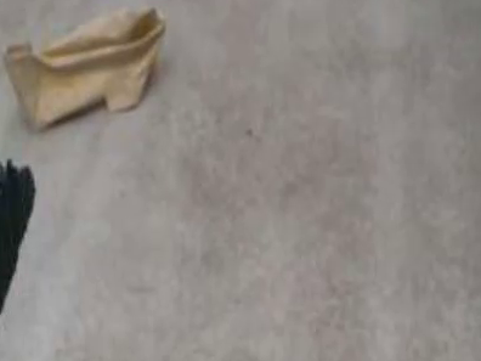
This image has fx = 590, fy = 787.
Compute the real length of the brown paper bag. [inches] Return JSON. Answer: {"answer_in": 6.6}
